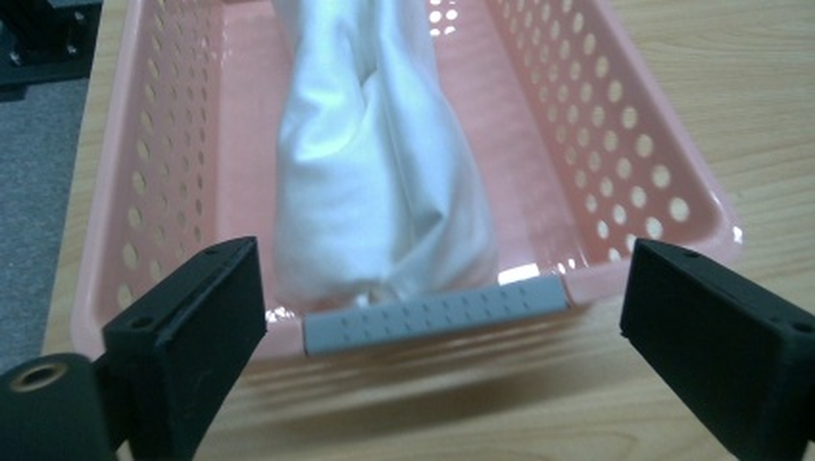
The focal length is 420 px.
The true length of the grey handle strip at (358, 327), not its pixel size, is 7.8 cm.
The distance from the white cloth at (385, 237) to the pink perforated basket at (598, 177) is 11.5 cm.
